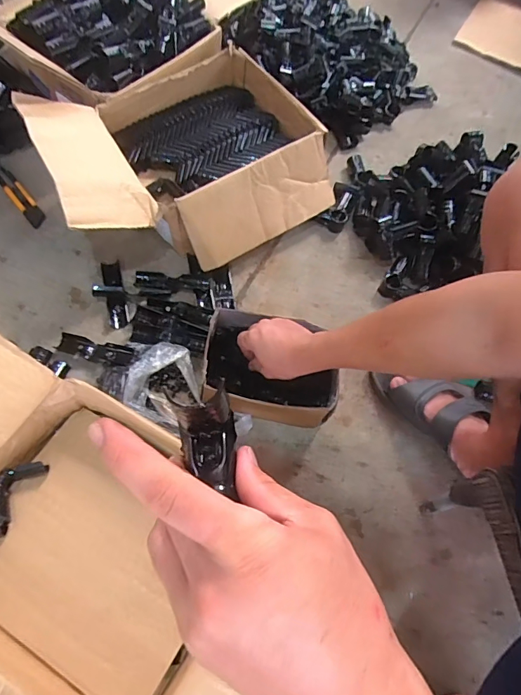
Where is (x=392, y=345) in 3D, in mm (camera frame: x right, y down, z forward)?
(134, -2, 451)

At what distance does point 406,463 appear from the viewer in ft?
2.320

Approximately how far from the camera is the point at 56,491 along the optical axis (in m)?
0.596

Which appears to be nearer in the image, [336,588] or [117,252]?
[336,588]

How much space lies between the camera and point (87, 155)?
0.698 meters

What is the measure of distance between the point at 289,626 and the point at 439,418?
0.563 metres

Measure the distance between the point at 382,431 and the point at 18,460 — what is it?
0.542 m

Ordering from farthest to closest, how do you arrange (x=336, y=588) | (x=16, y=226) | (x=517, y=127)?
(x=517, y=127), (x=16, y=226), (x=336, y=588)

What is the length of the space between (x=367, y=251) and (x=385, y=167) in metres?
0.235

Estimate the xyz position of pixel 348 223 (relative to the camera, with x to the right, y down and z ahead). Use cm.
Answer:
(17.0, -24.2, 86.6)

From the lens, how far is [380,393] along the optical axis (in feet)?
2.423

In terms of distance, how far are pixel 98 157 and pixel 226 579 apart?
70.8 centimetres

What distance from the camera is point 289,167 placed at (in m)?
0.786

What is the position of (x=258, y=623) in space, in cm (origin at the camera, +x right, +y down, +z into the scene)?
(-0.1, 11.4, 18.3)

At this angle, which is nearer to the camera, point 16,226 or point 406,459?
point 406,459

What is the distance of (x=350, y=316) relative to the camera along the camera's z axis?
0.799 m

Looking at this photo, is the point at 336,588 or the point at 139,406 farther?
the point at 139,406

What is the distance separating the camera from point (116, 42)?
2.685 feet

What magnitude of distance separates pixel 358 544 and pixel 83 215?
2.066 ft

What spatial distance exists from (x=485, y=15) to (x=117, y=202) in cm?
122.2

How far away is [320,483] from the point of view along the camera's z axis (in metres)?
0.676

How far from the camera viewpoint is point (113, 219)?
0.672 metres

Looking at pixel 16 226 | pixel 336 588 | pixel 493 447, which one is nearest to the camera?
pixel 336 588
